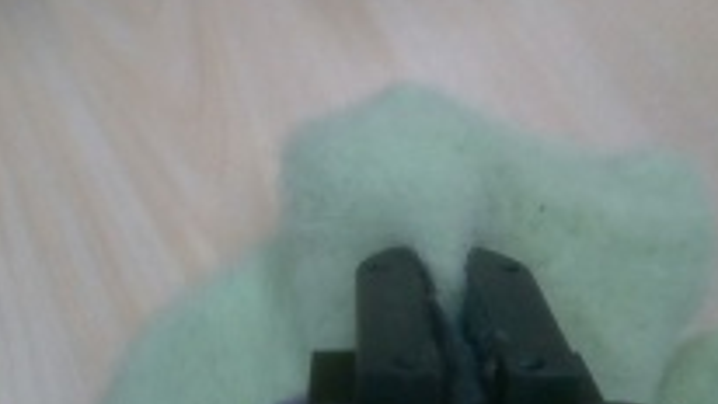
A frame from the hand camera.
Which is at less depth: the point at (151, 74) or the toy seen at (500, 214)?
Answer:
The toy seen at (500, 214) is closer.
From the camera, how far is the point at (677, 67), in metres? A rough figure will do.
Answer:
I'd estimate 0.16 m.
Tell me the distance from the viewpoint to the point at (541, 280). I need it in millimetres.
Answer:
Looks like 119 mm.
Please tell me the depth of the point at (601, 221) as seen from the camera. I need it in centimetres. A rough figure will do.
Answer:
Somewhere near 13 cm.
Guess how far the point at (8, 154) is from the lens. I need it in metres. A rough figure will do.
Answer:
0.16 m from the camera.
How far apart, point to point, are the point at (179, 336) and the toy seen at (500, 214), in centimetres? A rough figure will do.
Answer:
Looks like 6 cm.
